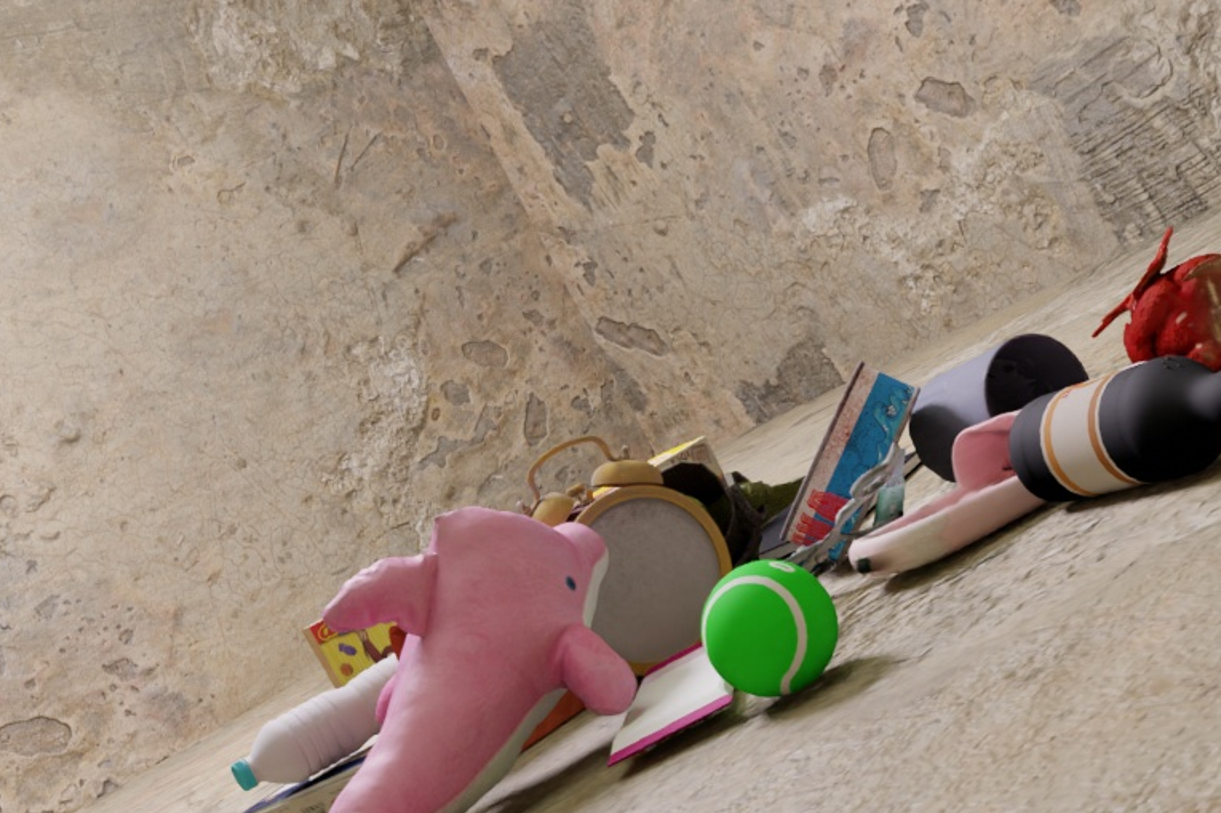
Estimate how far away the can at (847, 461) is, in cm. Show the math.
Edges: (891, 375), (803, 565)
Real span ~ 13.8 cm
Span in the image = sqrt((891 - 803)**2 + (565 - 375)**2) = 209 px
Focal length ~ 1470 px
Distance = focal length * real span / span in the image = 1470 * 13.8 / 209 = 97.1 cm
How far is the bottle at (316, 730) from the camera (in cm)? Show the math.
Edges: (233, 766), (390, 679)
Real span ~ 11.5 cm
Span in the image = sqrt((390 - 233)**2 + (766 - 679)**2) = 179 px
Distance = focal length * real span / span in the image = 1470 * 11.5 / 179 = 94.4 cm
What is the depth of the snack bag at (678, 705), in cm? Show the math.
Edges: (607, 759), (734, 689)
Real span ~ 7.9 cm
Span in the image = sqrt((734 - 607)**2 + (759 - 689)**2) = 145 px
Distance = focal length * real span / span in the image = 1470 * 7.9 / 145 = 80.1 cm
